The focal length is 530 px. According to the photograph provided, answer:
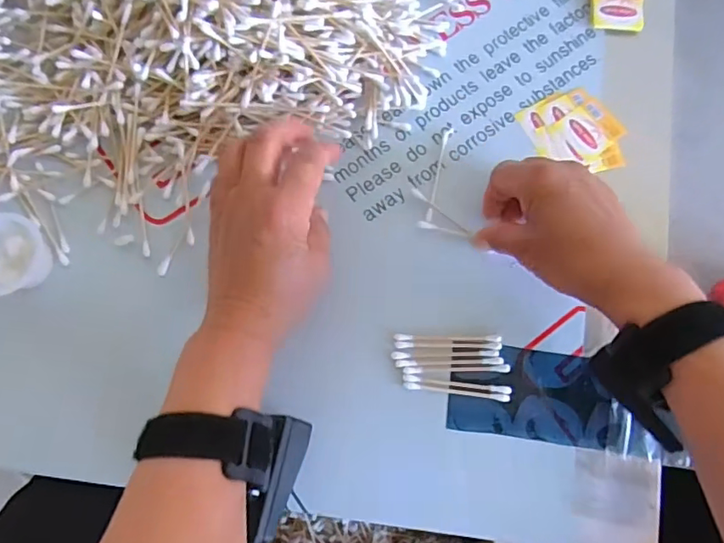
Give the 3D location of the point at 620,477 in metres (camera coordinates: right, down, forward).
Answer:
(0.172, 0.137, 0.339)

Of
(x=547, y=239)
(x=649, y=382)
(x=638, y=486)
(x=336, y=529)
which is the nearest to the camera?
(x=649, y=382)

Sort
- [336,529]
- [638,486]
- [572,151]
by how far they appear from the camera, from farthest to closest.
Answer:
1. [336,529]
2. [572,151]
3. [638,486]

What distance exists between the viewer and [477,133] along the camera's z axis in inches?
15.68

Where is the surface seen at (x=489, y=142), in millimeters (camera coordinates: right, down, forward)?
(97, -98, 396)

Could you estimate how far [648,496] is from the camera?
33.7cm

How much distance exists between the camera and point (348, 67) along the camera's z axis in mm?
383

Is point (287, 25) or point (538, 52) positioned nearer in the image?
point (287, 25)

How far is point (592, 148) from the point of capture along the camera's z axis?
388 millimetres

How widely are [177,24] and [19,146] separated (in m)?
0.148

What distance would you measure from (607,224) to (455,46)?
21.4 cm

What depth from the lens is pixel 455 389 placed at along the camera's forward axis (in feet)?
1.177

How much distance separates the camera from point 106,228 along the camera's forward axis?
393 millimetres

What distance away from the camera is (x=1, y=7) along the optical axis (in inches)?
16.10

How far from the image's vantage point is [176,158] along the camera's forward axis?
390 millimetres

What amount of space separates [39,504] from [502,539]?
62.4cm

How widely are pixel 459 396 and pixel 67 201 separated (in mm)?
309

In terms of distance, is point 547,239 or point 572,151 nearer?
point 547,239

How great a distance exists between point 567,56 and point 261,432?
355 mm

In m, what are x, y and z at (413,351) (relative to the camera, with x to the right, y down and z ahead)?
(0.036, 0.055, 0.362)

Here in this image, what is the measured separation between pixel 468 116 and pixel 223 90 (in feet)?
0.592

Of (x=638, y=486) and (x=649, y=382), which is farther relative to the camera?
(x=638, y=486)

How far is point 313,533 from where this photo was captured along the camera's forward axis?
0.684 meters
